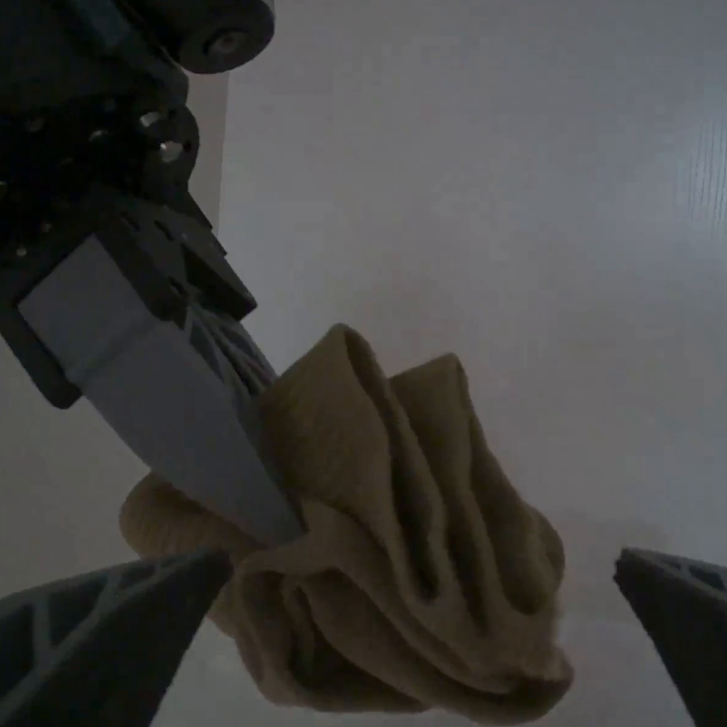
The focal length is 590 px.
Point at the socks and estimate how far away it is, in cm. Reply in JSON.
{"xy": [402, 551], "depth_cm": 10.7}
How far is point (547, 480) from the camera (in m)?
0.50
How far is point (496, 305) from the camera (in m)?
0.52
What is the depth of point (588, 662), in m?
0.49
